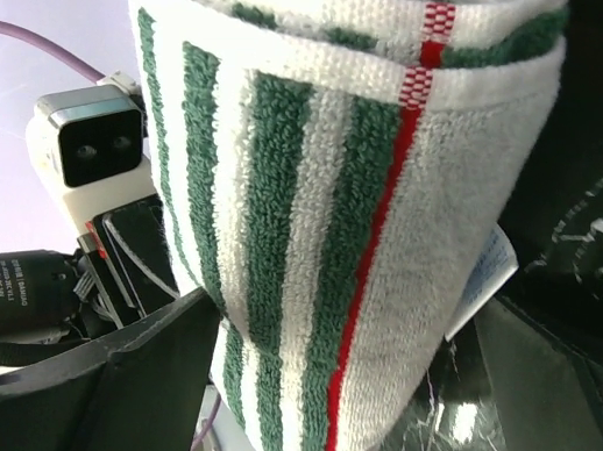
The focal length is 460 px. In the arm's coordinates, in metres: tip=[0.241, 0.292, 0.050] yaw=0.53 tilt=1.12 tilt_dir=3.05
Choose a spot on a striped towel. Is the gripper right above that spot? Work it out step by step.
Striped towel: at (340, 157)
Going straight down, the gripper lands at: (441, 271)
Error right in the picture ≈ 0.042 m, after correcting for the viewing angle (in raw pixels, the point is left of the landing spot)
Error up in the picture ≈ 0.052 m
Picture right, in the arm's axes = (cos(yaw), sin(yaw)) = (cos(0.53), sin(0.53)) = (0.863, 0.506)
Picture up, in the arm's axes = (-sin(yaw), cos(yaw)) = (-0.506, 0.863)
Move = error right × picture right + error up × picture up = 0.042 × (0.863, 0.506) + 0.052 × (-0.506, 0.863) = (0.010, 0.066) m
Goal = tip + move = (0.241, 0.292) + (0.010, 0.066) = (0.251, 0.358) m
Length of the move = √(0.010² + 0.066²) = 0.067 m
Lined up (within 0.02 m)? 0.067 ≥ 0.02, so no
